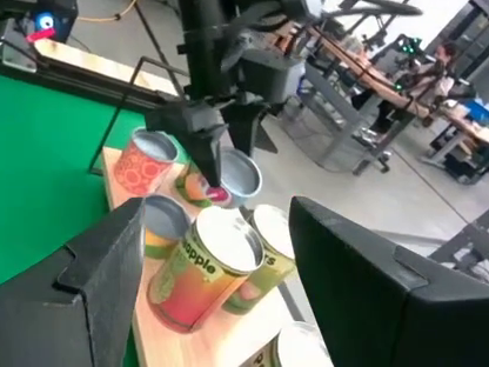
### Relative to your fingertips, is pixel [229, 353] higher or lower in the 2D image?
In the 2D image, pixel [229, 353] appears lower than the fingertips.

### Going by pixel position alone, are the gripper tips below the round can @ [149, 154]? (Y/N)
Y.

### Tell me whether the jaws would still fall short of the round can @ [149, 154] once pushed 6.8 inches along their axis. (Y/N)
Y

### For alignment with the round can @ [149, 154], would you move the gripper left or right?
Left, as far as I can tell.

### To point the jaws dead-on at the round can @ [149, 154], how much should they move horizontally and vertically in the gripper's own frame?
It's 2.3 inches left and 3.9 inches down in the gripper's frame.

